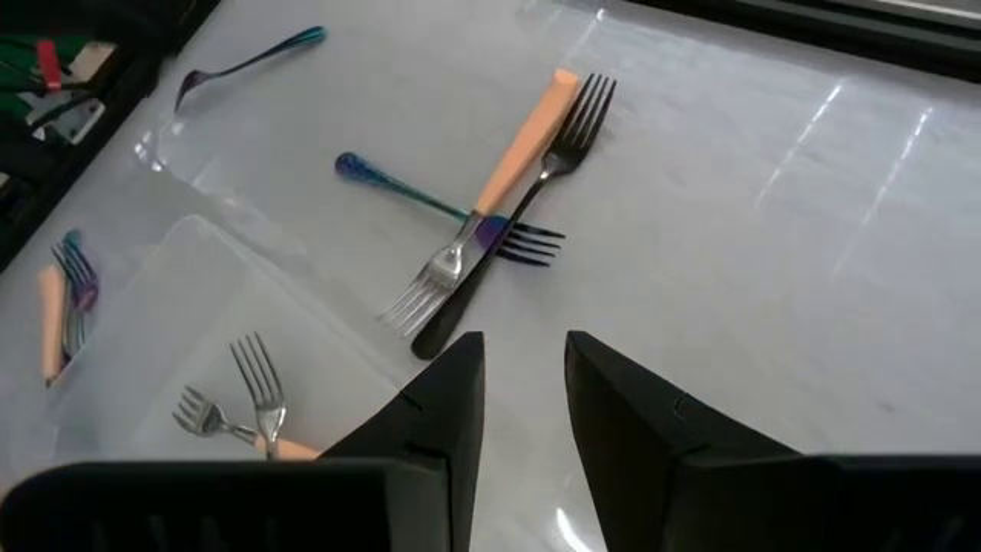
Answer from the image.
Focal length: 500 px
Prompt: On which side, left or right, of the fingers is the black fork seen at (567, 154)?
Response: Right.

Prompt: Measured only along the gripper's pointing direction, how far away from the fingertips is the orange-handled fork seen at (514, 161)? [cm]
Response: 23.0 cm.

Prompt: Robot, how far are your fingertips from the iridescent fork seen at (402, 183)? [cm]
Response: 27.1 cm.

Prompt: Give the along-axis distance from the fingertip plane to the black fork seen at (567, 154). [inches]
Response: 8.9 in.

